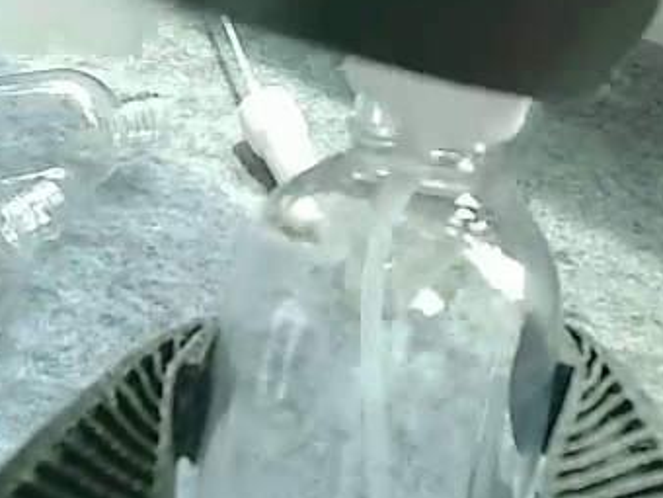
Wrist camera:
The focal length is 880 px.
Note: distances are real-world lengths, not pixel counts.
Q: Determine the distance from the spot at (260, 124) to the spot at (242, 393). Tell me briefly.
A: Around 213 mm, point to point.
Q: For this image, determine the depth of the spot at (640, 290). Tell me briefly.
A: 314 mm or so.
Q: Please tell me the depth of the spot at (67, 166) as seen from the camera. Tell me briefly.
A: Estimated at 297 mm.
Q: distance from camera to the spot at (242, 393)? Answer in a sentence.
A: I'd say 118 mm.
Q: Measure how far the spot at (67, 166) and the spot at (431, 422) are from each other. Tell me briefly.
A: Roughly 217 mm in a straight line.
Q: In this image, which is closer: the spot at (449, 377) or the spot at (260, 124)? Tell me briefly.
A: Looks like the spot at (449, 377).
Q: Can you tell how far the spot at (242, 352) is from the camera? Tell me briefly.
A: Roughly 117 mm from the viewpoint.
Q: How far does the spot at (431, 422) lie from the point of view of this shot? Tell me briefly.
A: 111 mm or so.
